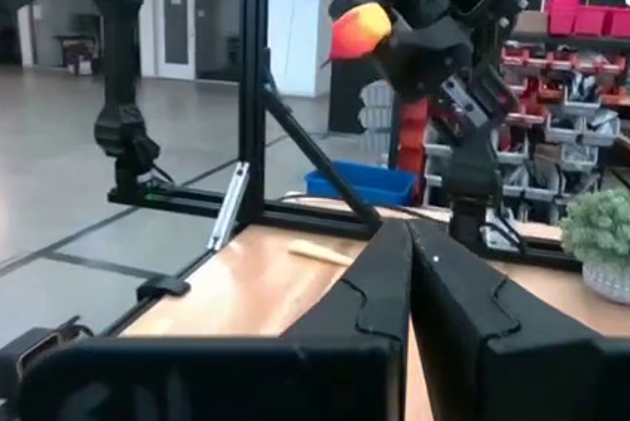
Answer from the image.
I need the width of the elongated red-orange-yellow fruit. A rough figure will do. Use a full sentence. The width of the elongated red-orange-yellow fruit is 24mm.
What's the distance from my viewpoint to the elongated red-orange-yellow fruit? A rough figure will do. Use a full sentence. The distance from the camera to the elongated red-orange-yellow fruit comes out to 256mm.
Please, the length of the elongated red-orange-yellow fruit? A rough figure will do. Use a full sentence. Taking its longest dimension, the elongated red-orange-yellow fruit measures about 37mm.
